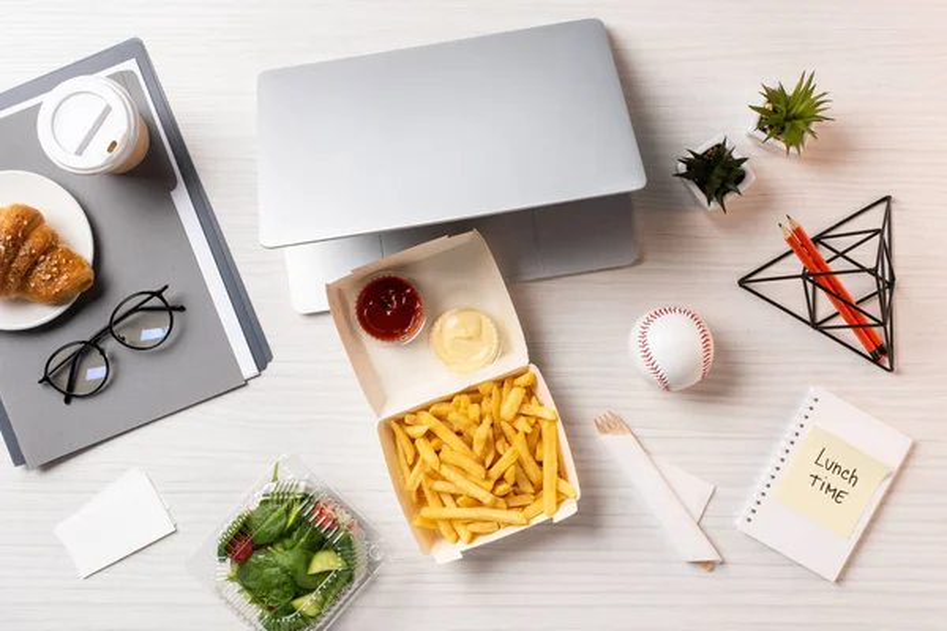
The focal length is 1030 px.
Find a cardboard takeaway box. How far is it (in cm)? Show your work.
Location: (425, 373)
Edge pixels: (415, 246), (479, 546)
Size in the image = sqrt((479 - 415)^2 + (546 - 246)^2) = 307 px
Real size: about 26.5 cm
Depth = focal length * real size / size in the image = 1030 * 26.5 / 307 = 88.9 cm
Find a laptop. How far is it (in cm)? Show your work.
Location: (450, 155)
Edge pixels: (261, 174), (633, 139)
Size in the image = sqrt((633 - 261)^2 + (174 - 139)^2) = 374 px
Real size: about 29.1 cm
Depth = focal length * real size / size in the image = 1030 * 29.1 / 374 = 80.1 cm
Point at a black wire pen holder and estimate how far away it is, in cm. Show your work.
Location: (846, 275)
Edge pixels: (826, 229), (887, 371)
Size in the image = sqrt((887 - 826)^2 + (371 - 229)^2) = 155 px
Real size: about 13.3 cm
Depth = focal length * real size / size in the image = 1030 * 13.3 / 155 = 88.4 cm
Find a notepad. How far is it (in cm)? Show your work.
Location: (824, 483)
Edge pixels: (785, 554), (864, 412)
Size in the image = sqrt((864 - 785)^2 + (554 - 412)^2) = 162 px
Real size: about 13.8 cm
Depth = focal length * real size / size in the image = 1030 * 13.8 / 162 = 87.7 cm
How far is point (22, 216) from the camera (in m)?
0.858
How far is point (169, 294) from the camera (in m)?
0.902
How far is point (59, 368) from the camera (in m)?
0.896
